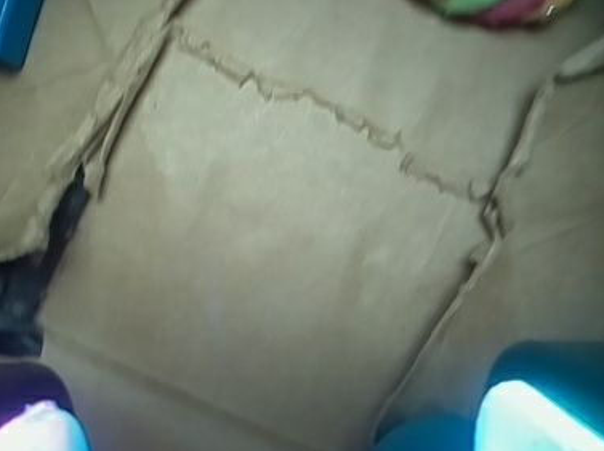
<question>So how far away from us is the surface at 340,421 in this picture in inches?</question>
<answer>6.1 in</answer>
<question>Report the depth value at the surface at 564,103. Report lengths in inches.</question>
<answer>6.3 in</answer>
<question>Less than 10 in between the lens and the surface at 454,333? Yes or no?</question>
<answer>Yes</answer>
<question>depth of the surface at 169,39
Report lengths in inches.</question>
<answer>5.8 in</answer>
